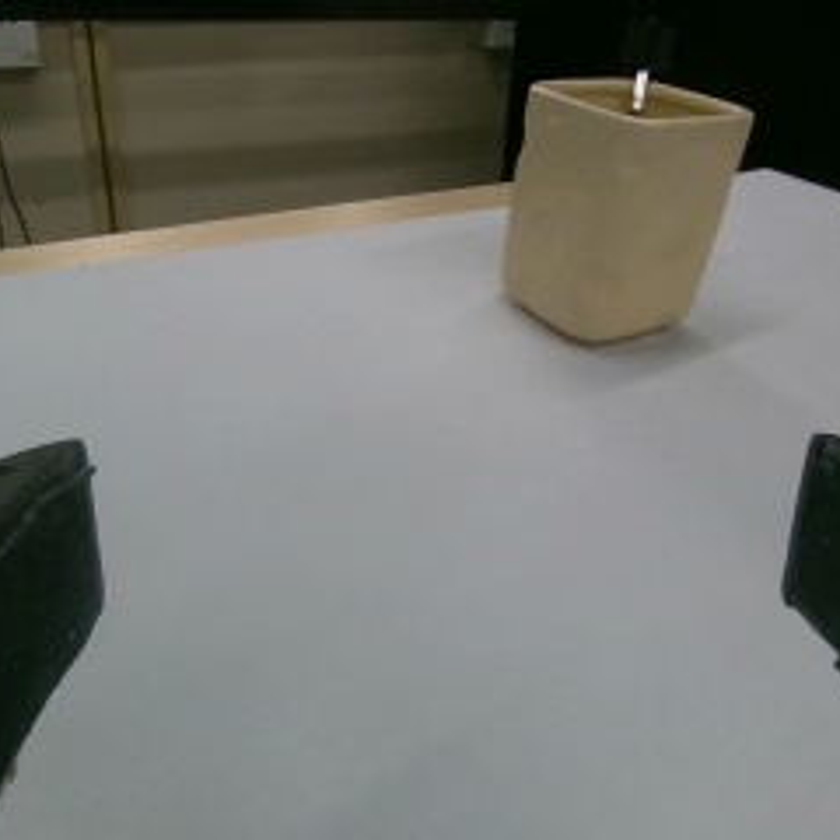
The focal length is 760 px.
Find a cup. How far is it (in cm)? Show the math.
Position in the image: (621, 183)
Endpoints: (598, 340), (639, 116)
Span in pixels = √((639 − 598)² + (340 − 116)²) = 228 px
Actual span ≈ 10.2 cm
Depth = focal length × actual span / span in pixels = 760 × 10.2 / 228 = 34.0 cm
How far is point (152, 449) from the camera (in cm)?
28.5
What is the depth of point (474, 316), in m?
0.396
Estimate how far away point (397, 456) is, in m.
0.291
